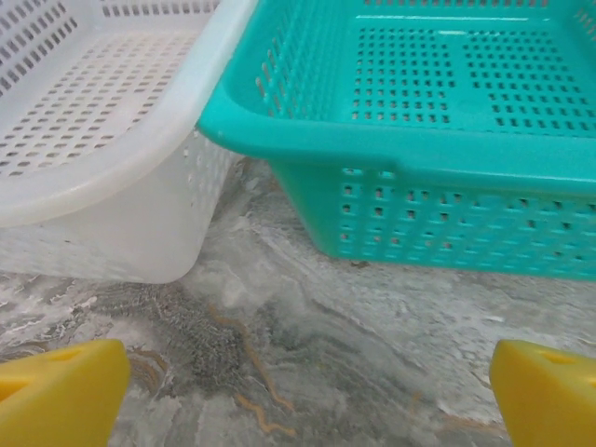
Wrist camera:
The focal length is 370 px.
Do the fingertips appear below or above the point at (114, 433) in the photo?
The fingertips appear above the point at (114, 433) in the photo.
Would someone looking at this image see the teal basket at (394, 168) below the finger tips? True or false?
False.
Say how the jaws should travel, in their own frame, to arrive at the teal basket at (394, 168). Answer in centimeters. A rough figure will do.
It's 2 centimeters right, 5 centimeters up and 1 centimeter forward in the gripper's frame.
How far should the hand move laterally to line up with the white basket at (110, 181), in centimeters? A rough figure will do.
Estimate: 4 centimeters left.
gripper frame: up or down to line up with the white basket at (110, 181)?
It's up in the gripper's frame.
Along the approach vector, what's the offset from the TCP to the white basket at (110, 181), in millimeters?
9 millimeters or so.
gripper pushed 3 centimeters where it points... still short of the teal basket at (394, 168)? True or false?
false
